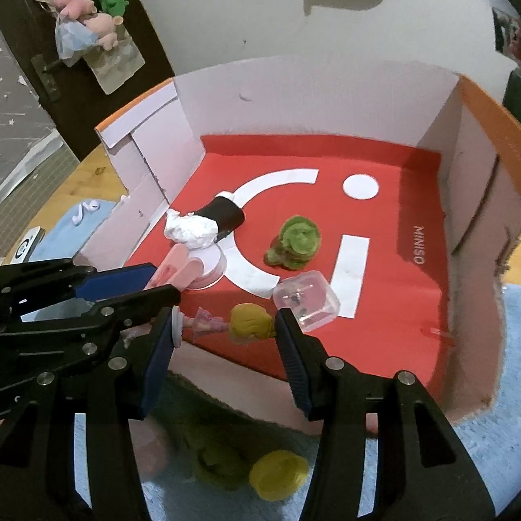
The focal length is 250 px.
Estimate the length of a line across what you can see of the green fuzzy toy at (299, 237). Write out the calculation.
Real span ~ 3.5 cm
Opposite edges: (283, 266), (310, 220)
Span in the image = sqrt((310 - 283)**2 + (266 - 220)**2) = 53 px
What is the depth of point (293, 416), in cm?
11.0
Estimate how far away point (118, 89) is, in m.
1.04
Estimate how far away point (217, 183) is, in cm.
25.6
